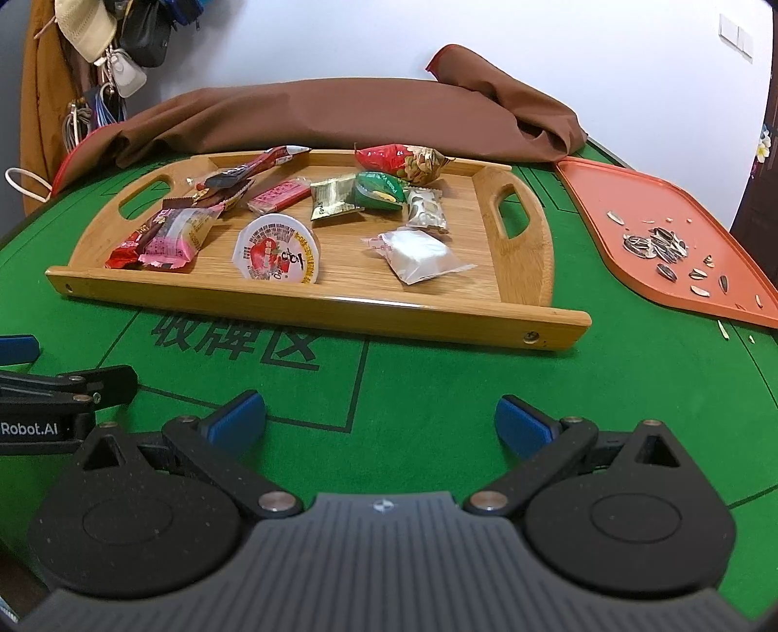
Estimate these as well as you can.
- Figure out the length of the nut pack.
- 0.08 m.
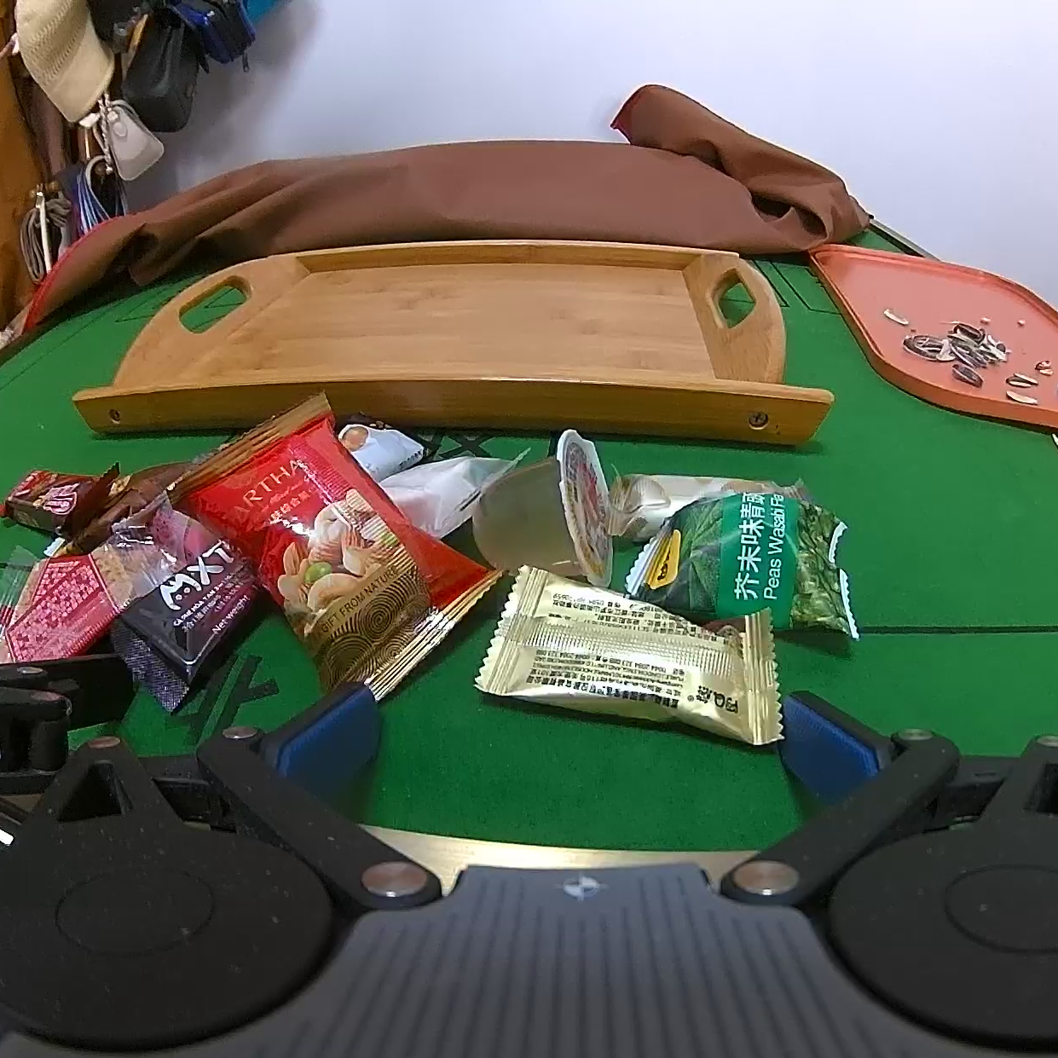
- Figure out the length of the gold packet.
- 0.08 m.
